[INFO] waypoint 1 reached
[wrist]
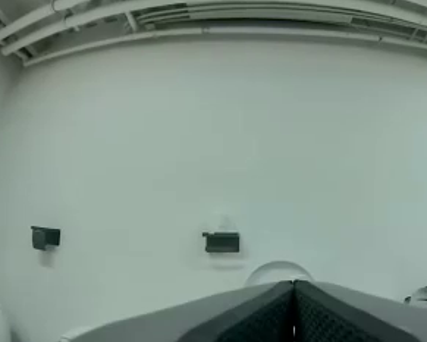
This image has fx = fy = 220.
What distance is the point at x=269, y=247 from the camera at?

1053 millimeters.

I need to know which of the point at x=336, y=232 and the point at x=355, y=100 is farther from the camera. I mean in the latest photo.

The point at x=355, y=100.

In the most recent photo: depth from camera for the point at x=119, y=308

1133 millimeters.

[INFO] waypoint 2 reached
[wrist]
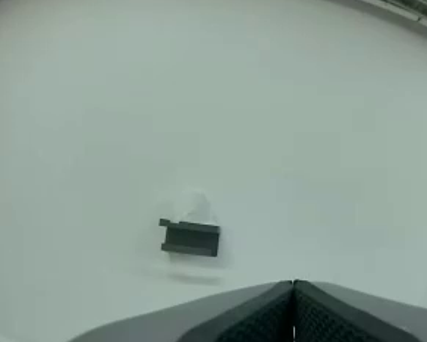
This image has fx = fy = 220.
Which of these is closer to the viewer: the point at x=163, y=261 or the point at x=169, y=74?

The point at x=163, y=261.

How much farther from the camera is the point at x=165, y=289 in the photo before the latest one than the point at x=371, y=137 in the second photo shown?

354 millimeters.

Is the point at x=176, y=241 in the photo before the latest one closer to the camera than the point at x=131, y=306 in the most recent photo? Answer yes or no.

No.

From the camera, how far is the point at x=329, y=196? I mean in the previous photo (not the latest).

1054 millimeters.

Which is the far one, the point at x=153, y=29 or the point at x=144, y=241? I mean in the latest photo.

The point at x=153, y=29.

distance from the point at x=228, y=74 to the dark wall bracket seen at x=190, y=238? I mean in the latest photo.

645 millimeters.

